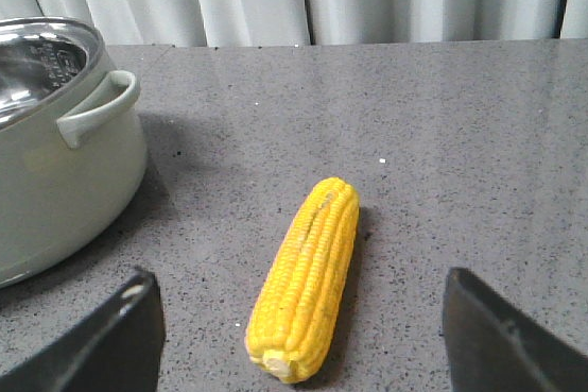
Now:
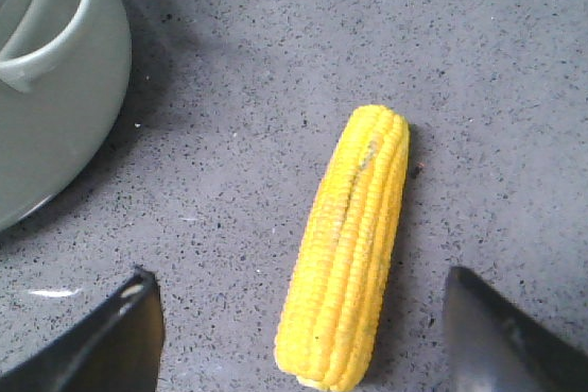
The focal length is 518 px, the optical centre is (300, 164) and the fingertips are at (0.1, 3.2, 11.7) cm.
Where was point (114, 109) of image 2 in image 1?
[127, 195]
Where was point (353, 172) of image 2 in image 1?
[314, 211]
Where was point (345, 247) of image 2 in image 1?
[306, 251]
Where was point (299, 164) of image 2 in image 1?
[274, 235]
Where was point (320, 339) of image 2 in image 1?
[284, 309]
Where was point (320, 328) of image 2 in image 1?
[284, 303]
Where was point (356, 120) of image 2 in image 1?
[317, 187]
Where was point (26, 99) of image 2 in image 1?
[70, 156]
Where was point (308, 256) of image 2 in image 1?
[277, 264]
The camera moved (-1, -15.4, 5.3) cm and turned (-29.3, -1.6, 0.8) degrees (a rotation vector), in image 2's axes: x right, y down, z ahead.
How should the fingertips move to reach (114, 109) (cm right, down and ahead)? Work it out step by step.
Match in image 1: (127, 195)
Lens distortion: small
With the camera's turn undone = (127, 195) rotated by (29.3, 1.6, -0.8) degrees = (124, -83)
Shift in y = -83 - 109 = -192 px
Pixels from centre = -83 - 164 = -247 px
Depth = (focal length * move down - pixels from centre * move ahead) / shift = (518 * (-15.4) - (-247) * 5.3) / (-192) = (-7977.2 - (-1309.1)) / (-192) = -6668.1 / (-192) = 34.7 cm
Right of the camera = (x - centre x) * depth / focal length = (114 - 300) * 34.7 / 518 = -12.5 cm
Down from the camera = (y - centre y) * depth / focal length = (109 - 164) * 34.7 / 518 = -3.7 cm
Offset = (right, down, depth) - fingertips = (-12.5, -3.7, 34.7) - (0.1, 3.2, 11.7) = (-12.6, -6.9, 23.0) cm
Between the fingers? no
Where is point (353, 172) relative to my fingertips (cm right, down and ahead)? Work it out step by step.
Match in image 1: (314, 211)
Lens distortion: small
With the camera's turn undone = (314, 211) rotated by (29.3, 1.6, -0.8) degrees = (329, -68)
Shift in y = -68 - 172 = -240 px
Pixels from centre = -68 - 164 = -232 px
Depth = (focal length * move down - pixels from centre * move ahead) / shift = (518 * (-15.4) - (-232) * 5.3) / (-240) = (-7977.2 - (-1229.6)) / (-240) = -6747.6 / (-240) = 28.1 cm
Right of the camera = (x - centre x) * depth / focal length = (353 - 300) * 28.1 / 518 = 2.9 cm
Down from the camera = (y - centre y) * depth / focal length = (172 - 164) * 28.1 / 518 = 0.4 cm
Offset = (right, down, depth) - fingertips = (2.9, 0.4, 28.1) - (0.1, 3.2, 11.7) = (2.8, -2.8, 16.4) cm
Between the fingers? no
